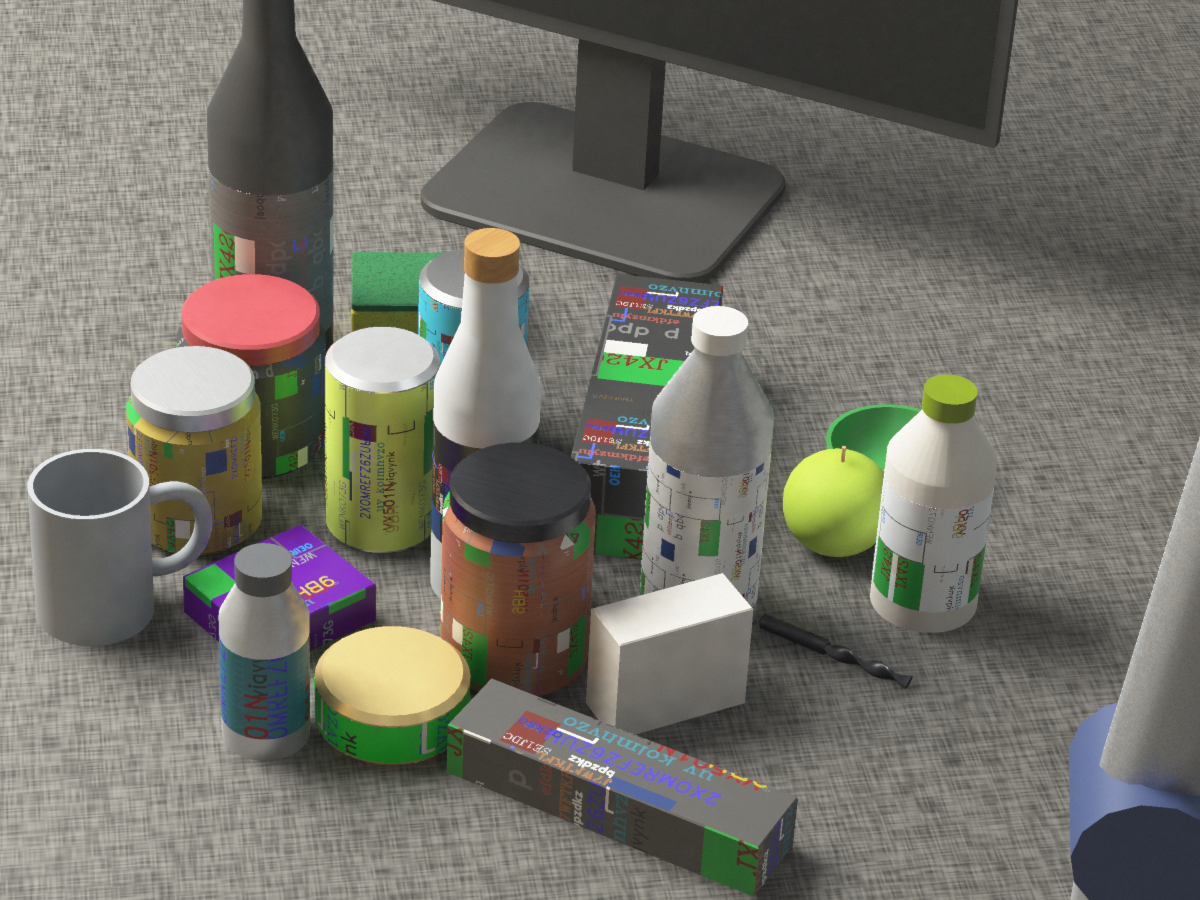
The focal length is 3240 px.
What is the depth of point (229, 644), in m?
1.717
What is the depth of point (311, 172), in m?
1.952
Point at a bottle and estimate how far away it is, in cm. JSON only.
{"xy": [934, 513], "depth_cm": 182.4}
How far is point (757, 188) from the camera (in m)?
2.258
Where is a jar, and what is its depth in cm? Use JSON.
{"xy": [198, 442], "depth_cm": 184.9}
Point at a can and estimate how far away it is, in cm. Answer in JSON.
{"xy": [390, 694], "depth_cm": 175.0}
